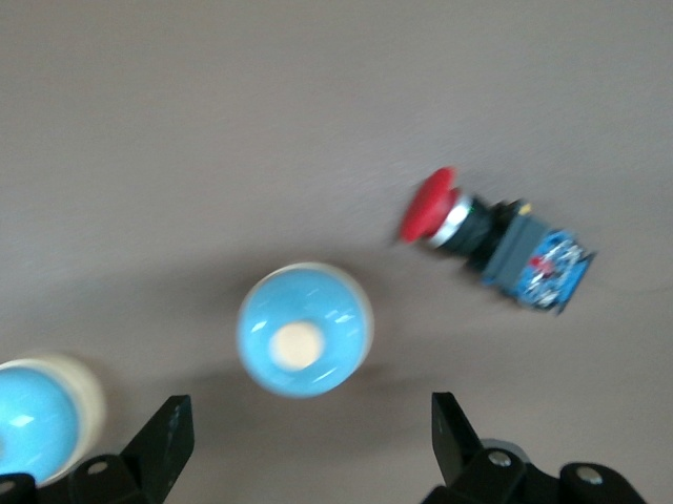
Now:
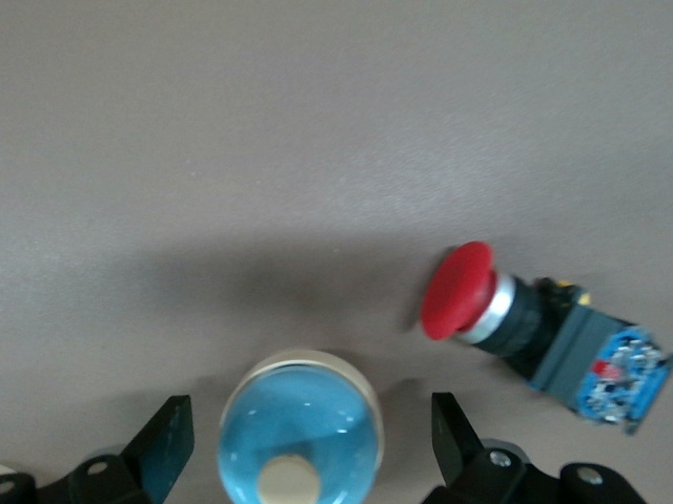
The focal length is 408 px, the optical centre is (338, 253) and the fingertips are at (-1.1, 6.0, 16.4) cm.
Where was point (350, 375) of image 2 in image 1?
[346, 278]
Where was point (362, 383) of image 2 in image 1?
[355, 285]
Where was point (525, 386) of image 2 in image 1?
[481, 291]
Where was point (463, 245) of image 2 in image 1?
[433, 174]
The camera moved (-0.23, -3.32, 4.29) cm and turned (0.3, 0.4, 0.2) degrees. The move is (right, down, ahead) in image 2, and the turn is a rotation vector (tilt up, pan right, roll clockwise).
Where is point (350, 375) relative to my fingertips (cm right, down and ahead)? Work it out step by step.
Same point in image 1: (346, 278)
Lens distortion: small
With the camera's turn undone = (346, 278) rotated by (-0.3, -0.4, -0.2) degrees = (343, 280)
Disparity in y = 280 - 375 = -95 px
Pixels from centre = 280 - 253 = 27 px
Depth = (focal length · move down - pixels from centre · move ahead) / disparity = (408 · (-3.32) - 27 · 4.29) / (-95) = (-1354.56 - 115.83) / (-95) = -1470.39 / (-95) = 15.5 cm
Right of the camera = (x - centre x) · depth / focal length = (350 - 338) · 15.5 / 408 = 0.5 cm
Down from the camera = (y - centre y) · depth / focal length = (375 - 253) · 15.5 / 408 = 4.6 cm
From the fingertips = (right, down, depth) - fingertips = (0.5, 4.6, 15.5) - (-1.1, 6.0, 16.4) = (1.6, -1.4, -0.9) cm
Would closing now pinch that exact spot? maybe
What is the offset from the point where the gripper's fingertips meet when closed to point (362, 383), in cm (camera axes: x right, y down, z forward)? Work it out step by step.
Same point in image 1: (355, 285)
Lens distortion: small
With the camera's turn undone = (355, 285) rotated by (-0.3, -0.4, -0.2) degrees = (352, 287)
Disparity in y = 287 - 383 = -96 px
Pixels from centre = 287 - 253 = 34 px
Depth = (focal length · move down - pixels from centre · move ahead) / disparity = (408 · (-3.32) - 34 · 4.29) / (-96) = (-1354.56 - 145.86) / (-96) = -1500.42 / (-96) = 15.6 cm
Right of the camera = (x - centre x) · depth / focal length = (362 - 338) · 15.6 / 408 = 0.9 cm
Down from the camera = (y - centre y) · depth / focal length = (383 - 253) · 15.6 / 408 = 5.0 cm
From the fingertips = (right, down, depth) - fingertips = (0.9, 5.0, 15.6) - (-1.1, 6.0, 16.4) = (2.0, -1.0, -0.8) cm
Would closing now pinch that exact spot? maybe
